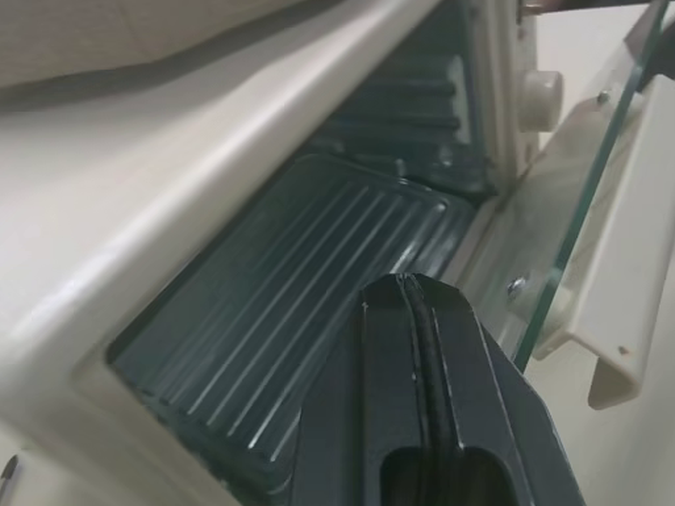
The surface at 338,171 vs the surface at 211,329: is the first one nearer the camera? Write 1 for yes and 0 for no.
=> 0
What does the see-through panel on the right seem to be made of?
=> It seems to be made of clear glass.
What depth does the camera see the ribbed tray at 304,300 at in centimeters? Digits only.
=> 30.1
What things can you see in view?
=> I can see a white toaster oven with its door open, a dark ribbed tray inside it, a brownish object on top, and my dark gripper.
Check if the surface at 7,65 is closer to camera than the surface at 450,205. Write 1 for yes and 0 for no.
=> 1
What's the distance from my viewpoint to the surface at 453,187 in centimeters? Digits only.
=> 33.6
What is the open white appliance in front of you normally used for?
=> Toasting or baking food
